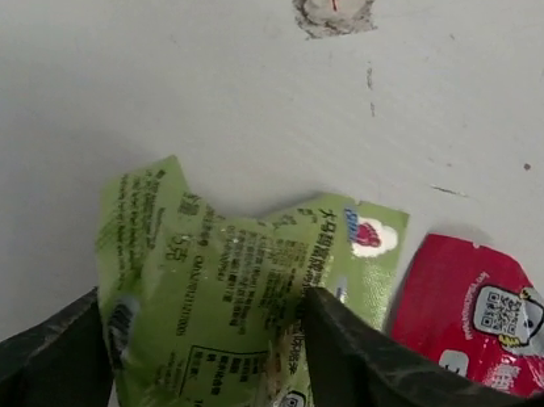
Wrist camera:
- Report the depth value at the crumpled green packet at (213, 294). Report lengths in inches.
- Approximately 4.5 inches.
- Guess how far the pink-red packet at (476, 314) is from the lens. Report lengths in inches.
- About 6.1 inches.
- What's the camera's distance to point (447, 377) (inches)?
- Somewhere near 3.3 inches.
- camera to point (369, 188) distance pls
Report lengths in inches.
- The depth is 6.5 inches.
- From where this photo was taken, how far away is point (196, 130) (inches)?
- Somewhere near 6.0 inches.
- depth from camera for point (439, 286)
Report lengths in inches.
- 6.3 inches.
- the depth at point (473, 257) (inches)?
- The camera is 6.4 inches from point (473, 257).
- Distance from camera to point (415, 138): does it exceed 3 inches?
- yes
